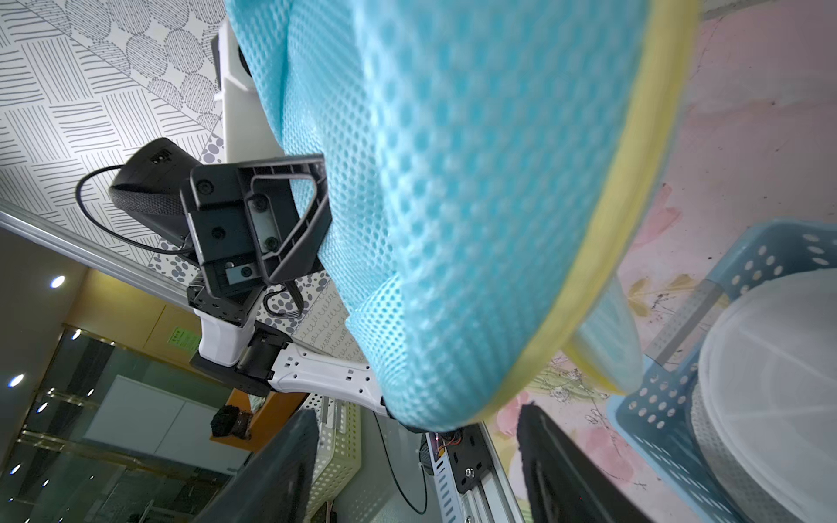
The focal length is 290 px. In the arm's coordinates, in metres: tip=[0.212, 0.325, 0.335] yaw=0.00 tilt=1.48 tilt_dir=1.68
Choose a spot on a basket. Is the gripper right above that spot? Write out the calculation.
Basket: pixel (649, 431)
Spot straight below the gripper: below the image
Error right in the image ≈ 0.002 m
Error up in the image ≈ 0.093 m
Image right, in the arm's axes = (cos(yaw), sin(yaw)) = (cos(0.00), sin(0.00)) = (1.000, 0.000)
Image up, in the arm's axes = (-sin(yaw), cos(yaw)) = (0.000, 1.000)
Move = error right × image right + error up × image up = 0.002 × (1.000, 0.000) + 0.093 × (0.000, 1.000) = (0.002, 0.093) m
New position = tip + move = (0.212, 0.325) + (0.002, 0.093) = (0.214, 0.418) m
Length of the move = √(0.002² + 0.093²) = 0.093 m
Lined up (within 0.02 m)? 0.093 ≥ 0.02, so no
